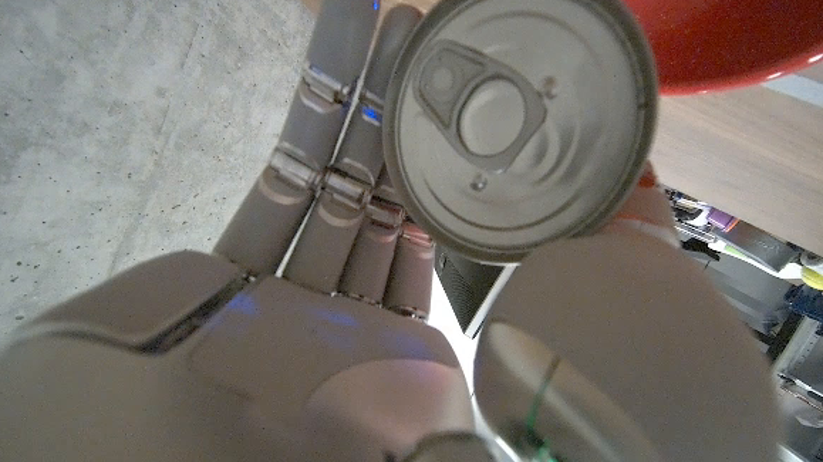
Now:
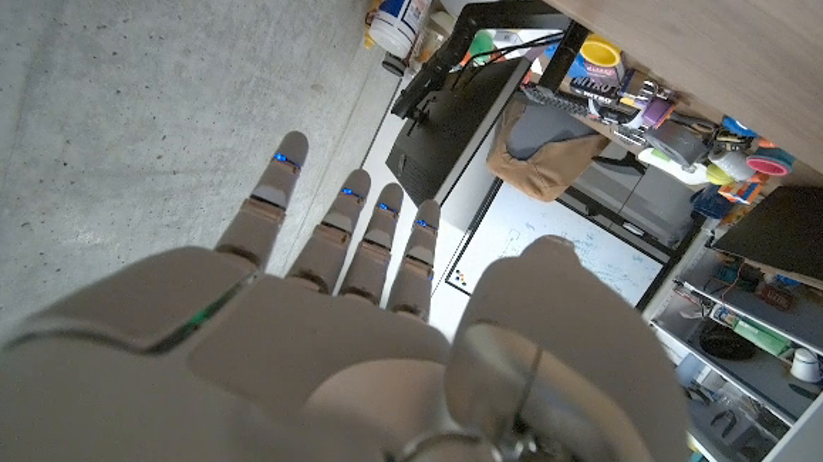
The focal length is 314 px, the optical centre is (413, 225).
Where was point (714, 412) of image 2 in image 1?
out of view
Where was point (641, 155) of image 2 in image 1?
[713, 245]
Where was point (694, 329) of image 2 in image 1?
[820, 441]
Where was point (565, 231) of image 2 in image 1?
hidden
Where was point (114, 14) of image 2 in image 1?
[186, 196]
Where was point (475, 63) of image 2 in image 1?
hidden
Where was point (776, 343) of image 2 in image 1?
out of view
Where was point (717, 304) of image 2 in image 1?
out of view
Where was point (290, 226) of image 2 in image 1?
hidden
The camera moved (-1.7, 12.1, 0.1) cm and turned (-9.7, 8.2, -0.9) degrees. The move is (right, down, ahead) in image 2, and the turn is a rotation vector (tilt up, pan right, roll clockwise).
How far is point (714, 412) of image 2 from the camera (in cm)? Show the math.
Same point in image 1: out of view, so can't triangulate
Depth by eye ≈ 171.9 cm
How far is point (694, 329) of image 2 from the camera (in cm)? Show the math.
Same point in image 1: (820, 441)
Lens distortion: small, but non-square pixels can throw off triangulation
Depth by eye ≈ 206.6 cm
